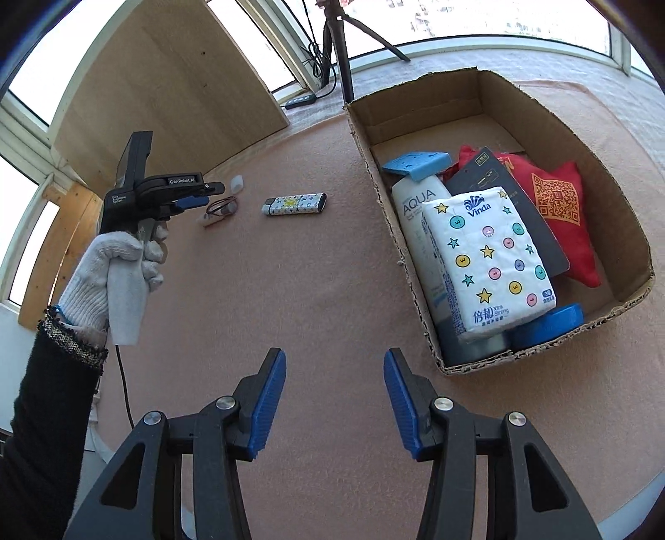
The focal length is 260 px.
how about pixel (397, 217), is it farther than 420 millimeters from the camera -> No.
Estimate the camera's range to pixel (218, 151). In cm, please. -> 41.1 centimeters.
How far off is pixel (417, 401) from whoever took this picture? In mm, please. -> 79 millimeters.
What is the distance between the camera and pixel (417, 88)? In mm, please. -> 197 millimeters.
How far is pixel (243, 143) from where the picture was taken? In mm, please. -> 400 millimeters.
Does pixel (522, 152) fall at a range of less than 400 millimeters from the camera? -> Yes.
